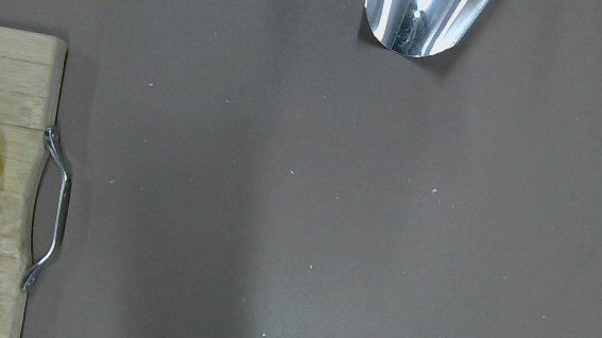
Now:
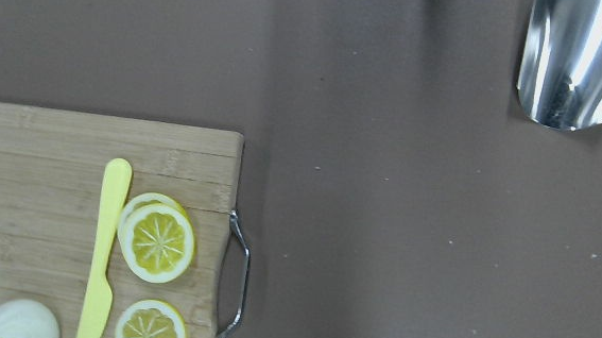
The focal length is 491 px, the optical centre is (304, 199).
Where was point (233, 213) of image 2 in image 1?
[48, 130]
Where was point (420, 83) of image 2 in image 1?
out of view
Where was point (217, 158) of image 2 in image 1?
[29, 66]
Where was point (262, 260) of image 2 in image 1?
[85, 187]
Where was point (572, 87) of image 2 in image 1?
[419, 14]
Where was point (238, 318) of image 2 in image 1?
[52, 249]
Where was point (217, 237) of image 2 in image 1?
[27, 157]
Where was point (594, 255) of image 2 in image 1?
[434, 189]
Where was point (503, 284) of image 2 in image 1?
[343, 217]
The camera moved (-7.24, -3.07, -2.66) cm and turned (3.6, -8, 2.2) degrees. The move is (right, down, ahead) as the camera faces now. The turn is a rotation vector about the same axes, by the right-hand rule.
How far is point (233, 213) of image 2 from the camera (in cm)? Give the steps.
In image 1: (48, 130)
Lens distortion: small
Without the rotation = (48, 130) rotated by (-3.6, 8, -2.2) degrees = (129, 172)
Parallax in x = 129 - 233 = -104 px
Pixels from centre = 129 - 304 = -175 px
Depth = (focal length × move right - pixels from centre × move ahead) / parallax = (491 × (-7.24) - (-175) × (-2.66)) / (-104) = (-3554.84 - 465.5) / (-104) = -4020.34 / (-104) = 38.7 cm
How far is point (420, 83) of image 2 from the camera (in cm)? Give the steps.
In image 1: out of view, so can't triangulate
Depth ≈ 38.6 cm
